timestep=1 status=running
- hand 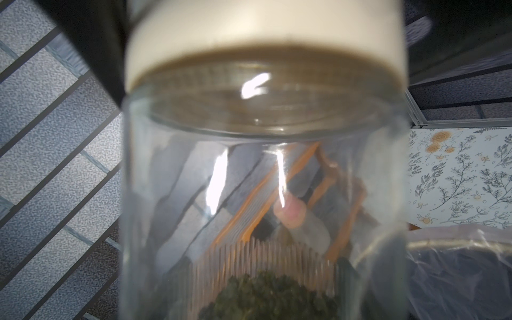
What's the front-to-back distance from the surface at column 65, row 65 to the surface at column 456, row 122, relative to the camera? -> 12.7 centimetres
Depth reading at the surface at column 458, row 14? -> 5.5 centimetres
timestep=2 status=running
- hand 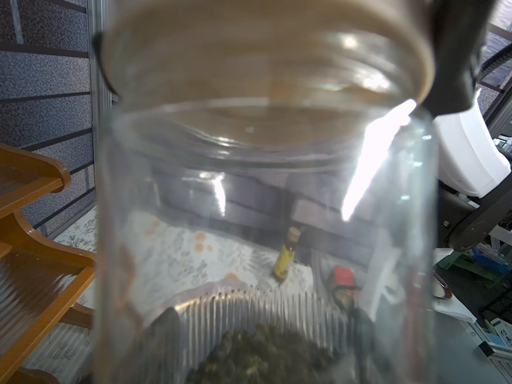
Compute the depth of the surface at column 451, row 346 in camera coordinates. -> 61.7 centimetres
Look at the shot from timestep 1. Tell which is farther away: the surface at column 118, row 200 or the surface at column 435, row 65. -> The surface at column 118, row 200
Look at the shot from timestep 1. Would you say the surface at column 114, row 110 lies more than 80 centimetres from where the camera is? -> Nope
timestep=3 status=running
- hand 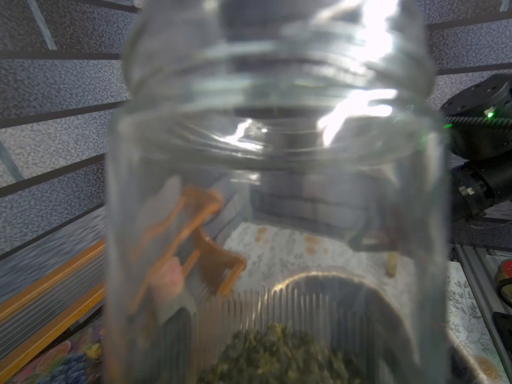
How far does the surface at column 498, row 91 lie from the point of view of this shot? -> 18.6 centimetres
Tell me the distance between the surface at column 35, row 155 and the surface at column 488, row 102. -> 60.7 centimetres
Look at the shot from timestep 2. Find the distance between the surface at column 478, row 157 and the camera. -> 23.0 centimetres
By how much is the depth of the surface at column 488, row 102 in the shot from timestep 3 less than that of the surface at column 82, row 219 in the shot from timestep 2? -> 42.4 centimetres
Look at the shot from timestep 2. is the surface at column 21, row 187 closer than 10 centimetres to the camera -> Nope
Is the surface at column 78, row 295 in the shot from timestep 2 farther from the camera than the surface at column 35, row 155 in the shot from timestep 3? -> Nope
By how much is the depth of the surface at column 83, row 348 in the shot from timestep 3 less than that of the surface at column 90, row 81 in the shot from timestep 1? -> 10.2 centimetres
